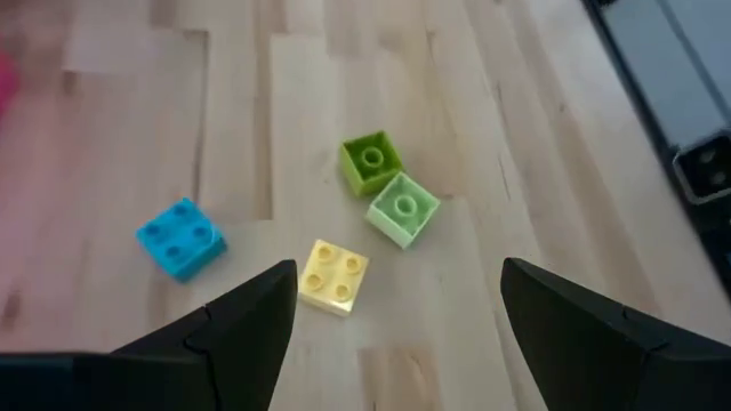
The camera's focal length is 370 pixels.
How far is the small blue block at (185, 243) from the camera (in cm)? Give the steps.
Actual size ≈ 3.5 cm
Opposite edges: (161, 214), (203, 265)
Apparent size = √((203 − 161)² + (265 − 214)²) = 66 px
Depth = focal length × actual size / apparent size = 370 × 3.5 / 66 = 19.6 cm
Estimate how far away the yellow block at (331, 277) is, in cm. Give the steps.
Actual size ≈ 3.4 cm
Opposite edges: (320, 308), (342, 249)
Apparent size = √((342 − 320)² + (308 − 249)²) = 63 px
Depth = focal length × actual size / apparent size = 370 × 3.4 / 63 = 20.0 cm
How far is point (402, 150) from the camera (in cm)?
26.6
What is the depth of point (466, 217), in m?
0.253
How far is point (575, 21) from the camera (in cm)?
37.0
